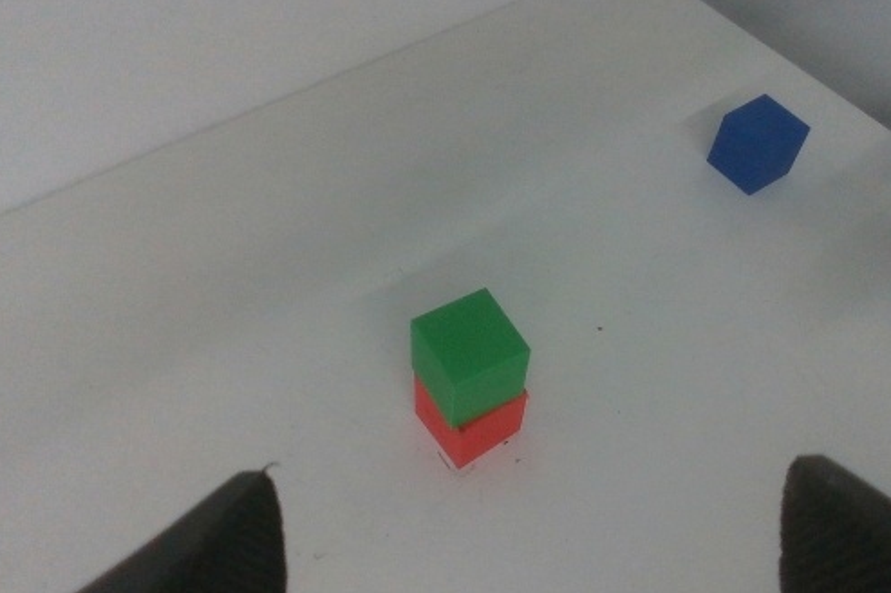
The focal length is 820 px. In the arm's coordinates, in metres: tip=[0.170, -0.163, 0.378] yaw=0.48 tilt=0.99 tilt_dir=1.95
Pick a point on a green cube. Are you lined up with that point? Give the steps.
Green cube: pixel (470, 349)
Where the gripper would land if lowered vertically: below the picture
Gap right in the picture ~ 0.013 m
Gap up in the picture ~ 0.206 m
Picture right, in the arm's axes = (cos(yaw), sin(yaw)) = (cos(0.48), sin(0.48)) = (0.887, 0.462)
Picture up, in the arm's axes = (-sin(yaw), cos(yaw)) = (-0.462, 0.887)
Move = gap right * picture right + gap up * picture up = 0.013 * (0.887, 0.462) + 0.206 * (-0.462, 0.887) = (-0.084, 0.189) m
Target = tip + move = (0.170, -0.163) + (-0.084, 0.189) = (0.086, 0.026) m
Distance to move = sqrt((-0.084)**2 + 0.189**2) = 0.207 m
Lined up (within 0.02 m)? 0.207 >= 0.02, so no
